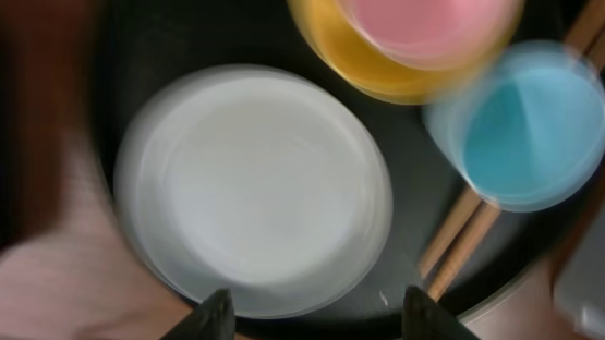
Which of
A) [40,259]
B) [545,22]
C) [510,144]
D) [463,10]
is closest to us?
[463,10]

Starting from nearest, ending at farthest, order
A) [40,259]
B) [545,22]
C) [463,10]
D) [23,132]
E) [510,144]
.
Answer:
[463,10], [510,144], [545,22], [23,132], [40,259]

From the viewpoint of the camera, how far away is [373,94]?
248 mm

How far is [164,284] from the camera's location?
0.295 meters

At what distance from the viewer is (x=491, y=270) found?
28.3 cm

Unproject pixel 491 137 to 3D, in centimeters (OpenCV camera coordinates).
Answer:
(9.6, -1.6, 17.6)

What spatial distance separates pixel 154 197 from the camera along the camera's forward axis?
0.264m

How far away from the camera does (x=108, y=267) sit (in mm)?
292

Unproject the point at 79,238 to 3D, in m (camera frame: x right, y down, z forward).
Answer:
(-0.176, 0.054, 0.285)

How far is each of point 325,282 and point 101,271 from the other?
182 mm

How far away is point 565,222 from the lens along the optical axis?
26.8 centimetres

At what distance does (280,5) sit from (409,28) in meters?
0.109

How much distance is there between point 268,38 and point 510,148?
0.537 ft

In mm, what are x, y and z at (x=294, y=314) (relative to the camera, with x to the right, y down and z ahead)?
(-6, 120, 290)

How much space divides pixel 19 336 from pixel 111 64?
0.253 m

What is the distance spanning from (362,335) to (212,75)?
243 millimetres

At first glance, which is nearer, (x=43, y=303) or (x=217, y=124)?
(x=217, y=124)

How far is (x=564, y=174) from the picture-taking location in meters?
0.175

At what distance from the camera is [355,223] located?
0.272 metres

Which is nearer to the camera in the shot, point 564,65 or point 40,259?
point 564,65

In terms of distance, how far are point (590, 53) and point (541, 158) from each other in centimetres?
12.4

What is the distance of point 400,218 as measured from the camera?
0.272m

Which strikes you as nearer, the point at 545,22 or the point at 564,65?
the point at 564,65
